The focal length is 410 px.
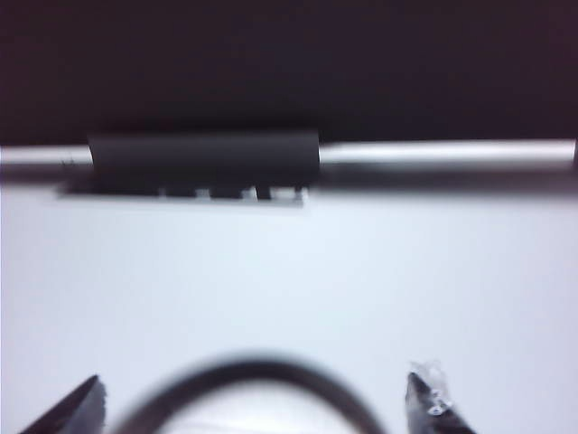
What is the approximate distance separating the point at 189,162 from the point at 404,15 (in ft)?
1.095

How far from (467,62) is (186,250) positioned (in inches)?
14.29

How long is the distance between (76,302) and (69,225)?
6.75 inches

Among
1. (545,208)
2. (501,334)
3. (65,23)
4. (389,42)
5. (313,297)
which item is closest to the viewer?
(501,334)

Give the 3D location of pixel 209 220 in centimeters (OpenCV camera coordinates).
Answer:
(-9.5, 0.5, 46.2)

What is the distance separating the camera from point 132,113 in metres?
0.609

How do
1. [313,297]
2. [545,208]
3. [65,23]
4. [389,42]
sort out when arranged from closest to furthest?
1. [313,297]
2. [545,208]
3. [389,42]
4. [65,23]

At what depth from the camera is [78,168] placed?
674 millimetres

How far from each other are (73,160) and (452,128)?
0.607m

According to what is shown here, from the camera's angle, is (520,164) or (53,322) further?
(520,164)

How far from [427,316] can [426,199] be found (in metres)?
0.183

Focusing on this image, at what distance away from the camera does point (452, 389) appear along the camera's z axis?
238 millimetres

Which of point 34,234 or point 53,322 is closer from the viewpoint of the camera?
point 53,322

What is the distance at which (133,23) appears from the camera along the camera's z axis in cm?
53.8

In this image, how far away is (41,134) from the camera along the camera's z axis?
0.682m

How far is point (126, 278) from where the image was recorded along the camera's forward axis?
14.89 inches

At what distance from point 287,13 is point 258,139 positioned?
153 millimetres

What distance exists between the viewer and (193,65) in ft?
1.781

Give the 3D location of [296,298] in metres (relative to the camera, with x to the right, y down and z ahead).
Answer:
(0.002, 0.066, 0.325)

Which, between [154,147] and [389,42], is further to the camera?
[154,147]

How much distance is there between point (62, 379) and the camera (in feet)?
0.922

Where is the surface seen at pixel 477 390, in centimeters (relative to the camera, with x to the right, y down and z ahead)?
(10.5, 9.9, 23.6)

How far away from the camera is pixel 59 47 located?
1.928ft
